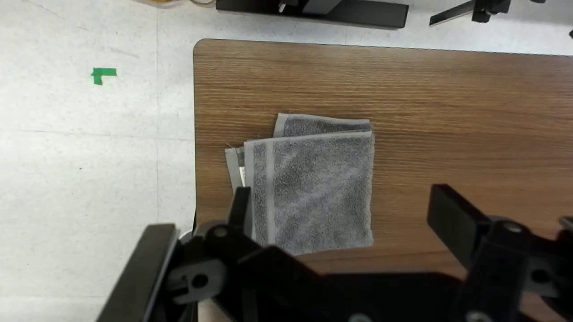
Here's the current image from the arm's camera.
I'm about to grab the towel at (309, 164). How wide is it? (Unit: inches) Digits only. 6.3
depth of the towel at (309, 164)
(Unit: inches) Digits only. 16.2
